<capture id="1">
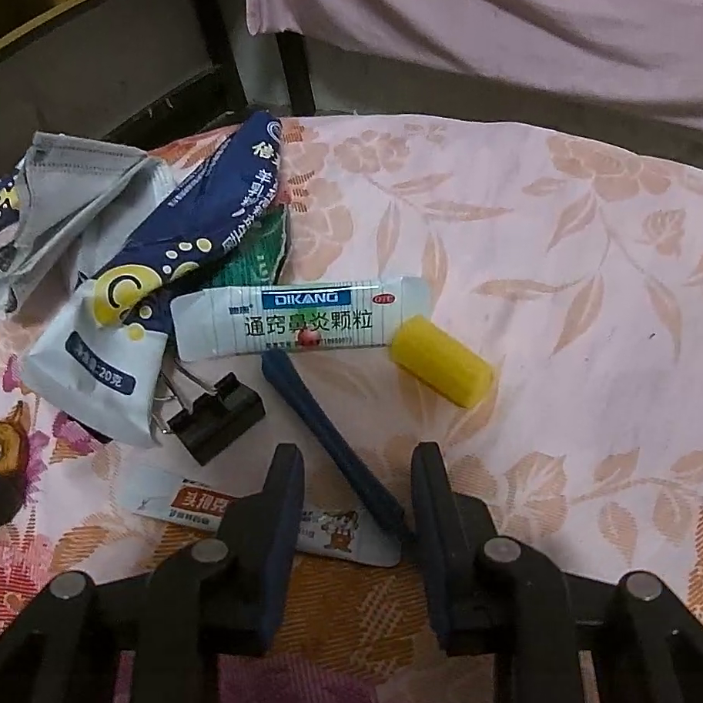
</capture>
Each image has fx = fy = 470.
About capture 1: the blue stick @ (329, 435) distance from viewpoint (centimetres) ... 12.1
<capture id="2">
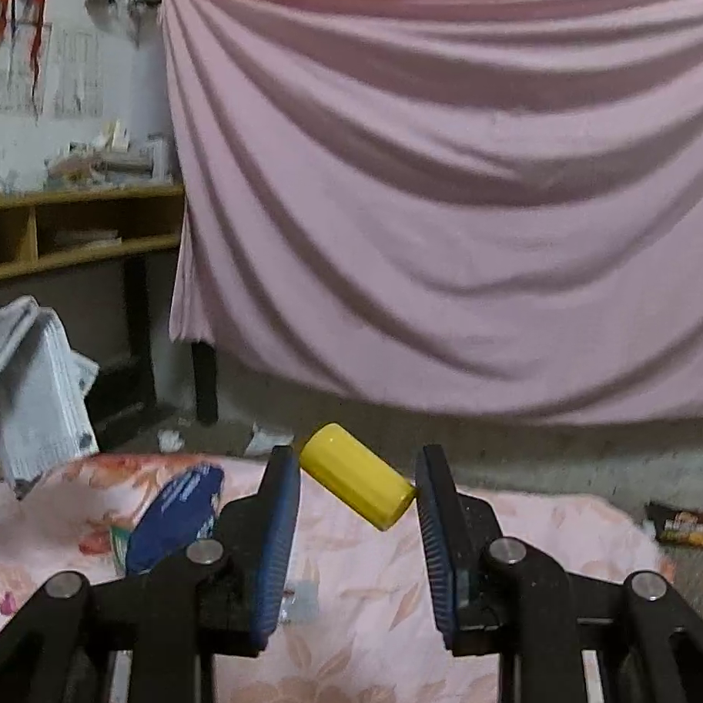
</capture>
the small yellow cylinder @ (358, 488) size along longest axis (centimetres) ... 3.2
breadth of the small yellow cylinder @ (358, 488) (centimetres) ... 1.5
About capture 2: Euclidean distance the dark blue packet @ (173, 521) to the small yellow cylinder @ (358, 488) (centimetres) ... 16.7
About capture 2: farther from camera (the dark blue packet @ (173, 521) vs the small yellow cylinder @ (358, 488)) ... dark blue packet
